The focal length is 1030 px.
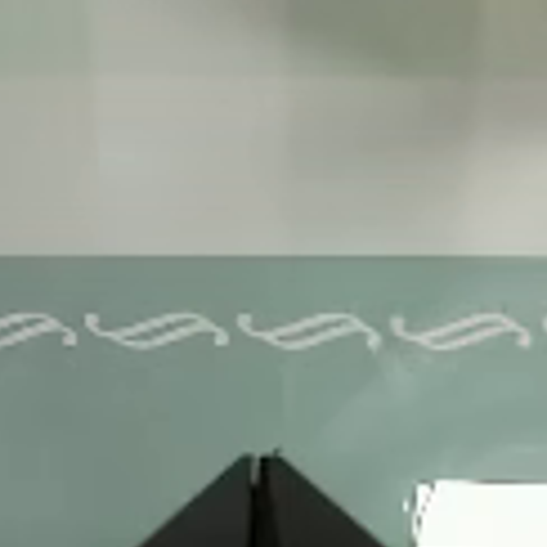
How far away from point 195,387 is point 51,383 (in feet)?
0.120

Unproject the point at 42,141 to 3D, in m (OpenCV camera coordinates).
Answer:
(-0.052, -0.030, 0.232)

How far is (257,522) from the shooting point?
174 mm

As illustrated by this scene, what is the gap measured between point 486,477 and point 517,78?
0.109 metres

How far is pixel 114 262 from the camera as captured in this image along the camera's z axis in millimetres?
246

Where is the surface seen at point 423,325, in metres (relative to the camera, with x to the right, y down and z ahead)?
(0.037, 0.013, 0.257)

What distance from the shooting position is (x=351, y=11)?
0.223 metres

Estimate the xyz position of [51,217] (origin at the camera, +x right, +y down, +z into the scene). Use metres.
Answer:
(-0.052, -0.013, 0.240)

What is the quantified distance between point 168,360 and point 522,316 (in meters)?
0.089

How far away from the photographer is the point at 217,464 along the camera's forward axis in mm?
272

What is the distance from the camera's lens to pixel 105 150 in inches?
9.21

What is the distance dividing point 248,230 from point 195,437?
0.061m

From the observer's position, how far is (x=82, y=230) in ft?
0.794

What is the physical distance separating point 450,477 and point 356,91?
0.110 metres

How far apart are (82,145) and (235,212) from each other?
1.51 inches

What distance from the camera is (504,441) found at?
10.74 inches

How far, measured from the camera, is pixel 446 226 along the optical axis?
245mm

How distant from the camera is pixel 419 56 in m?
0.228
